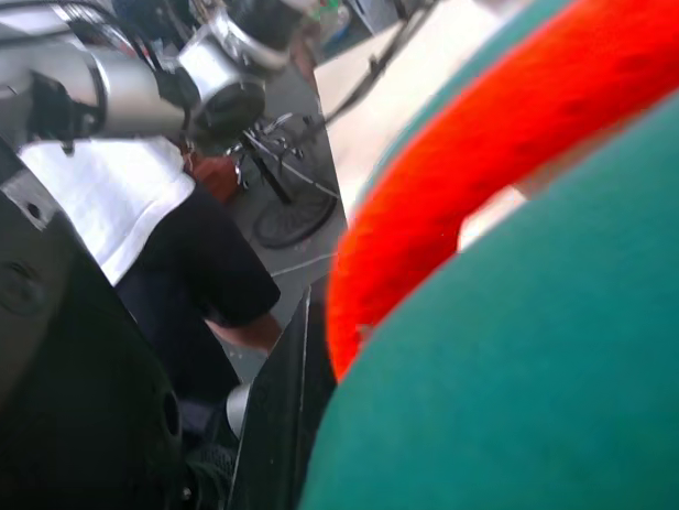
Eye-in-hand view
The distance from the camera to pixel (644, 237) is 4.6 cm.
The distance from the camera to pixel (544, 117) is 6.2 cm.
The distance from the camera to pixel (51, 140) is 29.3 cm.
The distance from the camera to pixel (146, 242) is 66.7 cm.
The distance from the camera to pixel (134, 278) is 65.1 cm.
